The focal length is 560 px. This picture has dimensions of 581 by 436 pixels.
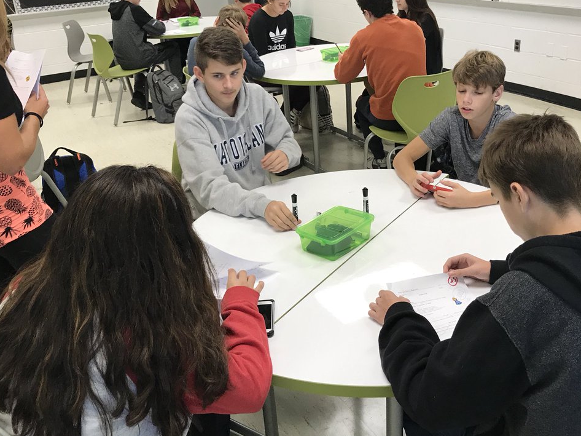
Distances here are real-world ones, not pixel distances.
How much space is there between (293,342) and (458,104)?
129 centimetres

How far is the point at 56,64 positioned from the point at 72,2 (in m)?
0.77

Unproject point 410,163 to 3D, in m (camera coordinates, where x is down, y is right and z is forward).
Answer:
(-0.19, 0.42, 1.96)

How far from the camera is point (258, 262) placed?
4.75ft

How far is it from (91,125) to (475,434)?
4.96 m

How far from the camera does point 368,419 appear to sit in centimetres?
192

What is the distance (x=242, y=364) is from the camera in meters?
1.04

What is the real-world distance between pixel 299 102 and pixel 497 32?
83.3 inches

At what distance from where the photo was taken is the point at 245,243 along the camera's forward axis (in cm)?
162

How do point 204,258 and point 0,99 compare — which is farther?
point 0,99

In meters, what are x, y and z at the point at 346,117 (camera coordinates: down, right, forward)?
(-0.82, 0.46, 4.61)

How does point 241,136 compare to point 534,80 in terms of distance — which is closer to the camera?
point 241,136

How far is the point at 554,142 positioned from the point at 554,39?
14.2 ft

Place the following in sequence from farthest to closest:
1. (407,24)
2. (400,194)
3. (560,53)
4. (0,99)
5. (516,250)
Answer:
(560,53) → (407,24) → (400,194) → (0,99) → (516,250)

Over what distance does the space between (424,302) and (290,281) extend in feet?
1.10

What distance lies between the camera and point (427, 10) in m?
3.89

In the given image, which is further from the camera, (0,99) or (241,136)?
(241,136)

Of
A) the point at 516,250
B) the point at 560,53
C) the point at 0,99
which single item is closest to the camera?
the point at 516,250

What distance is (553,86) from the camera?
15.9 feet

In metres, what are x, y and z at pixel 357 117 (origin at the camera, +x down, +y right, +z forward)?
(-0.65, 0.43, 3.63)

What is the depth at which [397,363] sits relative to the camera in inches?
41.1

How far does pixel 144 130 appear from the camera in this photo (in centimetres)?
512

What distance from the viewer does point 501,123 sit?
1109 mm
